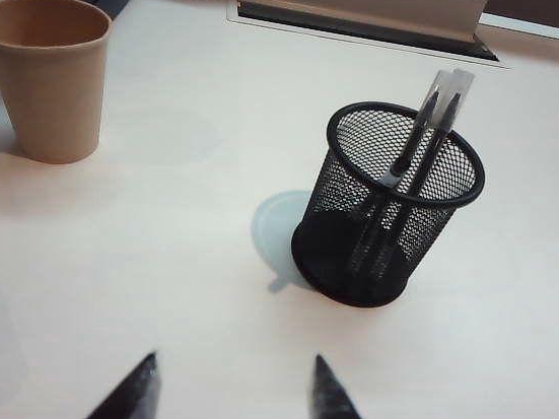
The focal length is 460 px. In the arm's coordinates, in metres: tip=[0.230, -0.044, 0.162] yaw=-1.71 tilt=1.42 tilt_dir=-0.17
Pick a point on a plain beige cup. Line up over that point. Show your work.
Plain beige cup: at (49, 77)
Spot straight below the gripper: below the picture
Offset right in the picture ≈ -0.122 m
Offset up in the picture ≈ 0.203 m
Picture right, in the arm's axes = (cos(yaw), sin(yaw)) = (cos(-1.71), sin(-1.71)) = (-0.139, -0.990)
Picture up, in the arm's axes = (-sin(yaw), cos(yaw)) = (0.990, -0.139)
Move = offset right × picture right + offset up × picture up = -0.122 × (-0.139, -0.990) + 0.203 × (0.990, -0.139) = (0.218, 0.093) m
New position = tip + move = (0.230, -0.044) + (0.218, 0.093) = (0.448, 0.049) m
Distance to move = √(0.218² + 0.093²) = 0.237 m
Lined up already (within 0.02 m)? 0.237 ≥ 0.02, so no
